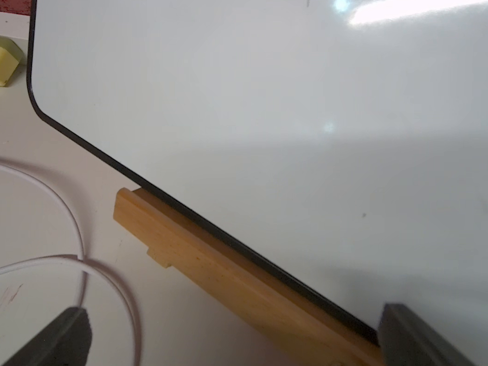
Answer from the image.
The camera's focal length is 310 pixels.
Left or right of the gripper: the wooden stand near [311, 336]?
Right.
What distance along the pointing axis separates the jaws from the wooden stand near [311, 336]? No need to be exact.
2 cm.
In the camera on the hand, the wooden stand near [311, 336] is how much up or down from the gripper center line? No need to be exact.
Down 3 cm.
